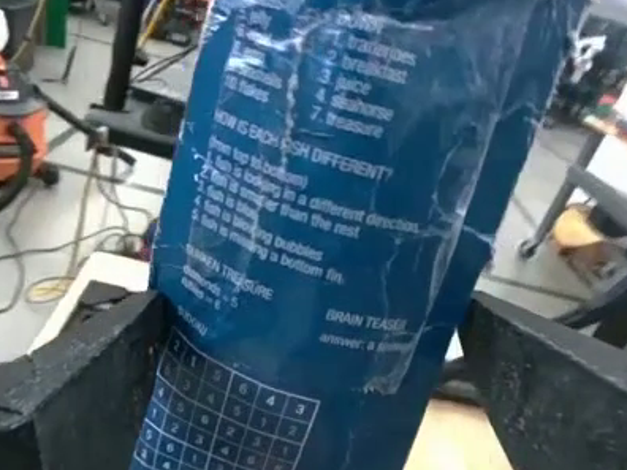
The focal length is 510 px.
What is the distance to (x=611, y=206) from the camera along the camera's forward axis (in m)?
1.551

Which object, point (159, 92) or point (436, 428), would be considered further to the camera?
point (159, 92)

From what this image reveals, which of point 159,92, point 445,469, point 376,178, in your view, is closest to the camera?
point 376,178

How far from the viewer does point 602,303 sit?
2.258 ft

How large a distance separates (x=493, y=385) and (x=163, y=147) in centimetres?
104.3

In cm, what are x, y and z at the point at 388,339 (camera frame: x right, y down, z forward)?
(1.4, 1.9, 9.8)

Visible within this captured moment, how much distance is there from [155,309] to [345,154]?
0.155ft

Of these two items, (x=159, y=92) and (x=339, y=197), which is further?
(x=159, y=92)

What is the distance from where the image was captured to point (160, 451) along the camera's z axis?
10.4 cm

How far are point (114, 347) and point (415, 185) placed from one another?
0.056m

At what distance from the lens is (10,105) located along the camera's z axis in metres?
2.235

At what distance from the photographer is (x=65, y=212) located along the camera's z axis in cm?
247.3

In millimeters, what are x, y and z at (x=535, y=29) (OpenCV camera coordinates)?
(37, -34, 88)

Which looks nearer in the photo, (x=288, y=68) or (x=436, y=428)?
(x=288, y=68)

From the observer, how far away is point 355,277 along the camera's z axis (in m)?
0.093

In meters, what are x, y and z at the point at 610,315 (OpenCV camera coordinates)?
(0.370, 0.101, 0.679)

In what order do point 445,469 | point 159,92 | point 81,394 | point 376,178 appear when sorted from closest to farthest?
1. point 81,394
2. point 376,178
3. point 445,469
4. point 159,92

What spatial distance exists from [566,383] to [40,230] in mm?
2580

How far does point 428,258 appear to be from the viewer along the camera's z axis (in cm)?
9.5

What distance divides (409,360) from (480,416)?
2.537 ft

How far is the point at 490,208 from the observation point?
0.317ft

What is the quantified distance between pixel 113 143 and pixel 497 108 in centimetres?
107.3

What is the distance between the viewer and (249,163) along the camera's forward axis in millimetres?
90
